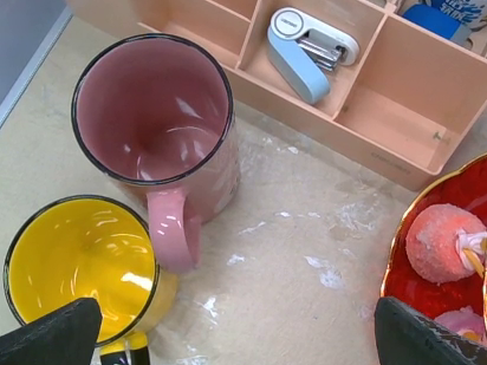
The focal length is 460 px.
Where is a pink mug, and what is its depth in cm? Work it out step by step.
Pixel: (151, 103)
Endpoints: (110, 47), (220, 209)
Size in the image = sqrt((220 - 110)^2 + (209 - 47)^2) = 196 px
Physical size: about 12.7 cm
Distance from the camera = focal length * physical size / size in the image = 460 * 12.7 / 196 = 29.8 cm
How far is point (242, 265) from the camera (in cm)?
34.7
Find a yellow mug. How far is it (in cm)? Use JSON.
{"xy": [83, 247], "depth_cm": 32.4}
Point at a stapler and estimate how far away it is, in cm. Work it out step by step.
Pixel: (306, 46)
Endpoints: (270, 21), (331, 71)
Size in the image = sqrt((331 - 270)^2 + (71 - 21)^2) = 79 px
Physical size: about 5.5 cm
Distance from the camera = focal length * physical size / size in the image = 460 * 5.5 / 79 = 32.0 cm
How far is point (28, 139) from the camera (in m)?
0.36
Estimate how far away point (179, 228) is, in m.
0.24
